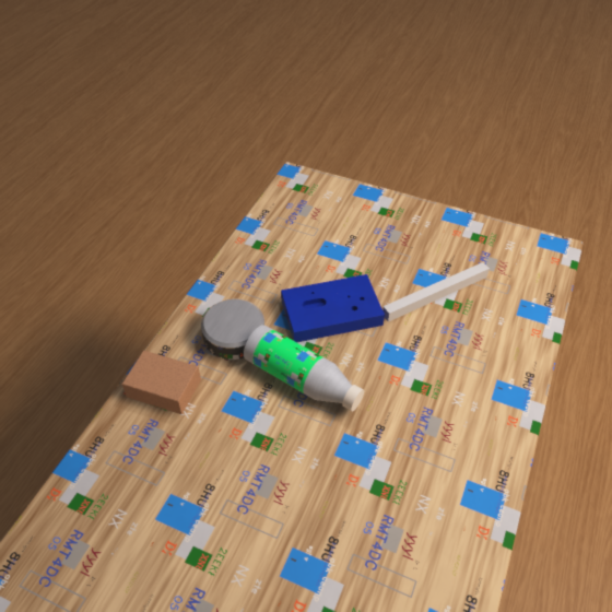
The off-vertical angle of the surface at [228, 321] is 90 degrees.
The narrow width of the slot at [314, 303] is 1.5cm.
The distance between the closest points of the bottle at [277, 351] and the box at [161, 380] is 6.0cm.
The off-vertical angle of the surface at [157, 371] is 90 degrees.
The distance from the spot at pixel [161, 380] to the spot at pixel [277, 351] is 14.9cm.
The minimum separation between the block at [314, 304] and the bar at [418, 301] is 0.5cm.
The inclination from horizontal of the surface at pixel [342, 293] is 0 degrees.
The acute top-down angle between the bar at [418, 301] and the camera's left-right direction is 29 degrees.
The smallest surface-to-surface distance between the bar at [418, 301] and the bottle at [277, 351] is 12.5cm.
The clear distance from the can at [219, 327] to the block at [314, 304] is 3.4cm.
